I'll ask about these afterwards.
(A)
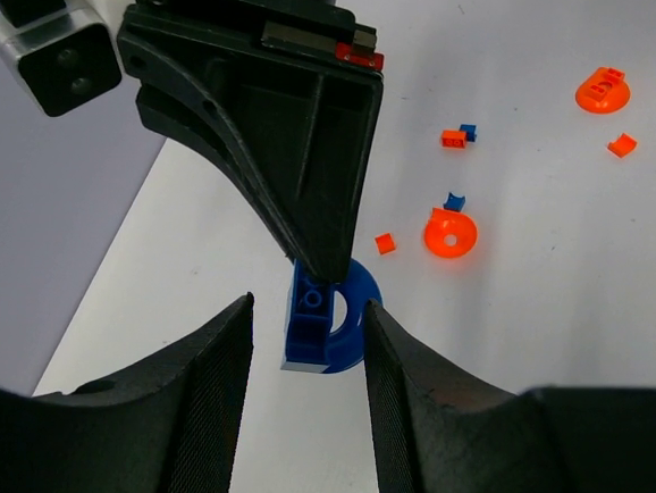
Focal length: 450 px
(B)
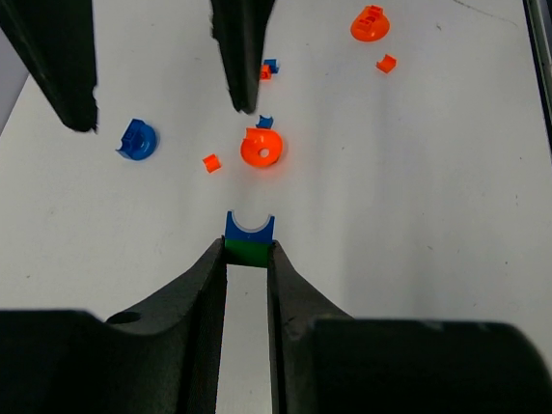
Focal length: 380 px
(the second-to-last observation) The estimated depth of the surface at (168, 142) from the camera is 0.615 metres.
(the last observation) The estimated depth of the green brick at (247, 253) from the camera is 0.130 metres.
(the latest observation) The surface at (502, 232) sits 0.346 metres from the camera.
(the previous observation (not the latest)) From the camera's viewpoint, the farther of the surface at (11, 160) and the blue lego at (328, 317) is the surface at (11, 160).
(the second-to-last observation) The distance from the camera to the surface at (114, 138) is 0.547 metres.
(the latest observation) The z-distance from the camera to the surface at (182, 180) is 0.438 metres.
